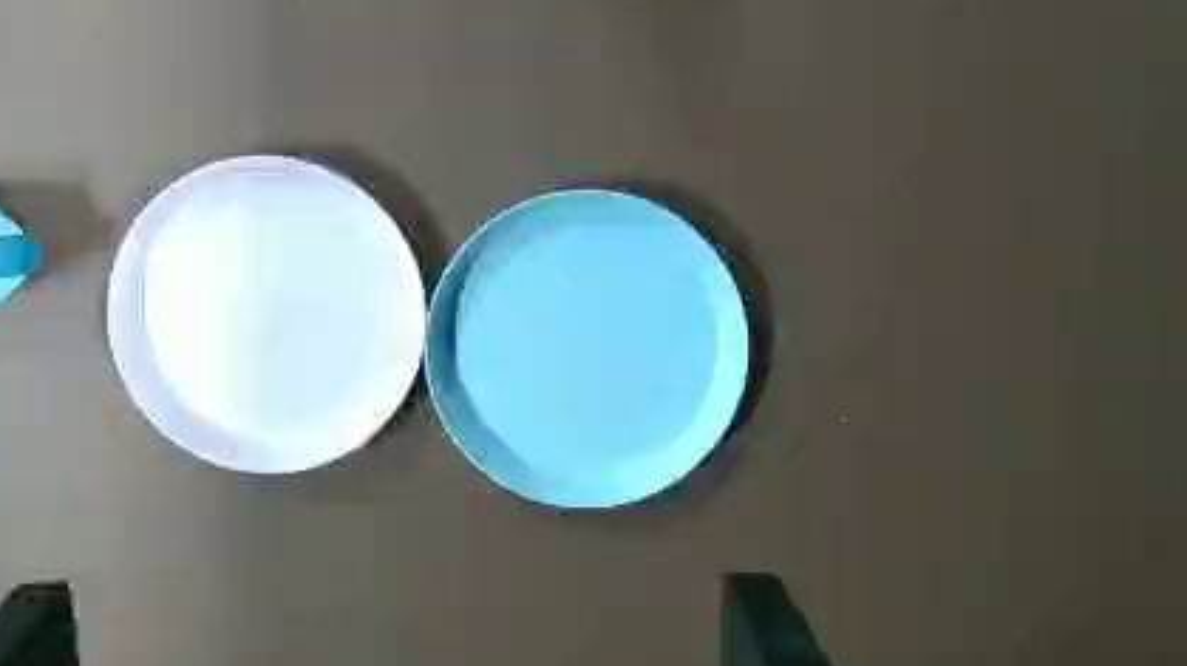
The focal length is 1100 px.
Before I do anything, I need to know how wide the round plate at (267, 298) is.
0.18 metres
